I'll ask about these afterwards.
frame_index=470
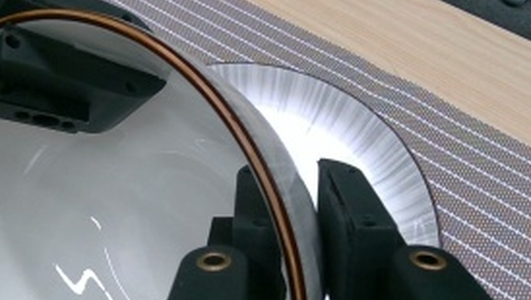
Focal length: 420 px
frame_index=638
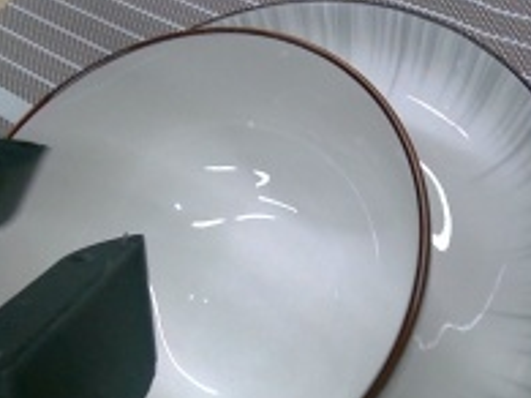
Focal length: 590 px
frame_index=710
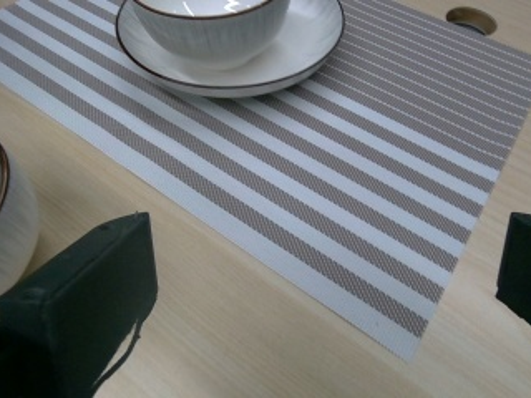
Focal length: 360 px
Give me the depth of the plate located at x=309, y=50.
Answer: Roughly 30.2 centimetres.
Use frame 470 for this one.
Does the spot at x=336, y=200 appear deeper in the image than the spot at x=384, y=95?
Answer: no
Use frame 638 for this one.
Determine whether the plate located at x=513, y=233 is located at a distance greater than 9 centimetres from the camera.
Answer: yes
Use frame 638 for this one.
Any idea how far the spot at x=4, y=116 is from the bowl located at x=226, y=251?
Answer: Somewhere around 13.5 centimetres.
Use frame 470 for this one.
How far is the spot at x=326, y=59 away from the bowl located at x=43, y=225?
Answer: Somewhere around 21.5 centimetres.
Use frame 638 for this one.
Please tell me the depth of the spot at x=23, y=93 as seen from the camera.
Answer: That's 28.2 centimetres.
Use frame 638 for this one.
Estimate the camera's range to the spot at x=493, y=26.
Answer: It's about 22.4 centimetres away.
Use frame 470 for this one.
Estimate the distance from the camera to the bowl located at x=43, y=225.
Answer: Depth: 13.7 centimetres.
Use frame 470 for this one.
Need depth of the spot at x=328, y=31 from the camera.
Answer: The camera is 31.3 centimetres from the spot at x=328, y=31.
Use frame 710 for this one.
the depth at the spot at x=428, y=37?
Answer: Roughly 32.6 centimetres from the viewpoint.
